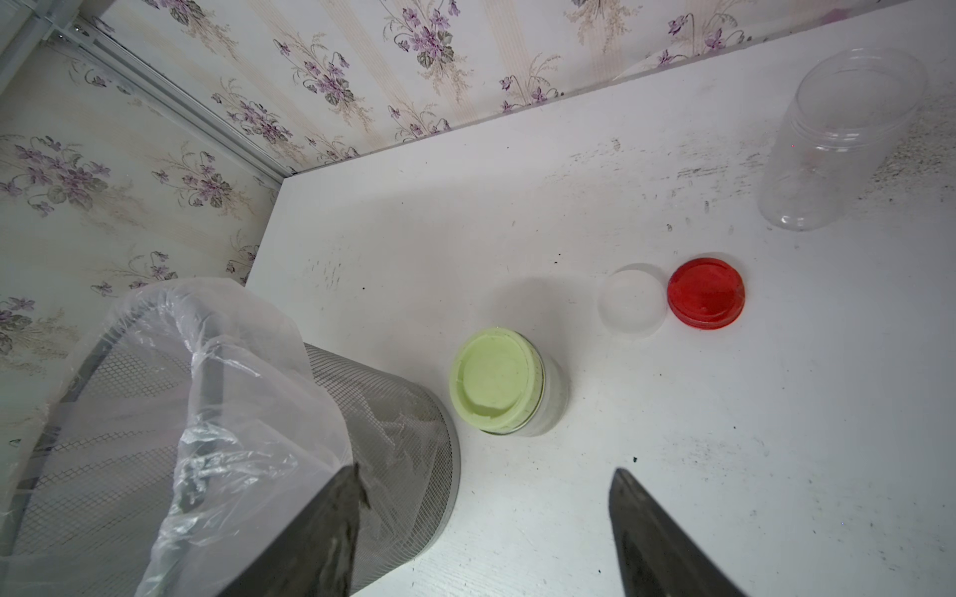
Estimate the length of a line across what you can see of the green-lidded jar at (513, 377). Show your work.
Real size ≈ 7.6 cm
Edges: (475, 426), (537, 349)
Apparent size = √((537 − 475)² + (426 − 349)²) = 99 px
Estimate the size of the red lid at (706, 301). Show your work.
Real size ≈ 6.5 cm
Edges: (706, 257), (706, 329)
Apparent size = 329 − 257 = 72 px
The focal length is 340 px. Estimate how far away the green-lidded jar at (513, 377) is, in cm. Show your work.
Distance = focal length × real size ÷ apparent size = 340 × 7.6 ÷ 99 = 26.1 cm
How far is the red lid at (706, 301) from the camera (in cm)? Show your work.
Distance = focal length × real size ÷ apparent size = 340 × 6.5 ÷ 72 = 30.7 cm
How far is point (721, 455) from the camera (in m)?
0.279
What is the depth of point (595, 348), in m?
0.354
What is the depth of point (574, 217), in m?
0.417
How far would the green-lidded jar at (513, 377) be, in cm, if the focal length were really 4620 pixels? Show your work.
Distance = focal length × real size ÷ apparent size = 4620 × 7.6 ÷ 99 = 354.7 cm
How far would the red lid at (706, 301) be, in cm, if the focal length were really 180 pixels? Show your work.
Distance = focal length × real size ÷ apparent size = 180 × 6.5 ÷ 72 = 16.2 cm
